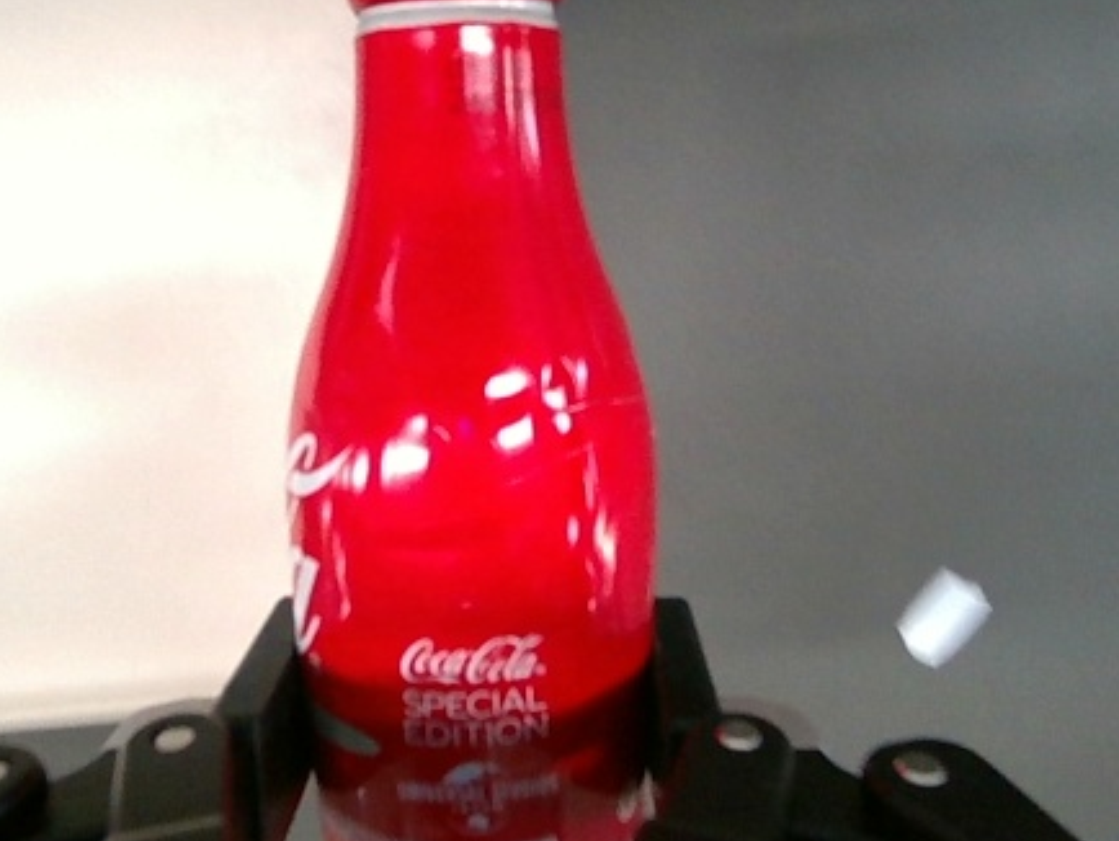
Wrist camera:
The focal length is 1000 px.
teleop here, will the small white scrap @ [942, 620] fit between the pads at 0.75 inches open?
no
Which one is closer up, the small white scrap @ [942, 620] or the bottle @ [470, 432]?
For the small white scrap @ [942, 620] versus the bottle @ [470, 432], closer to the camera is the bottle.
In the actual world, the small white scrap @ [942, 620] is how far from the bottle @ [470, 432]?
The straight-line distance between the small white scrap @ [942, 620] and the bottle @ [470, 432] is 0.290 meters.
